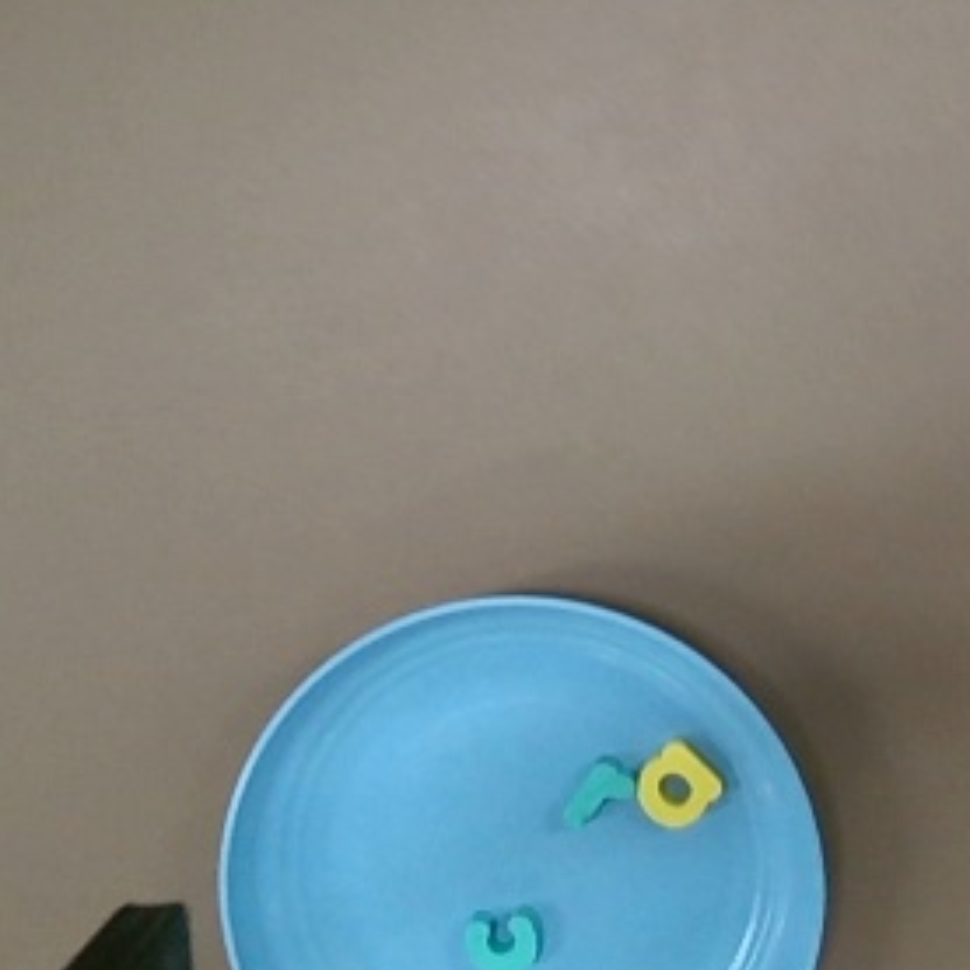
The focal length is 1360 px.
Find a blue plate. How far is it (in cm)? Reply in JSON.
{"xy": [404, 789], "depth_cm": 45.7}
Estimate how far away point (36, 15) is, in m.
0.45
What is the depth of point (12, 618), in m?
0.46
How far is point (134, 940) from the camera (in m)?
0.14
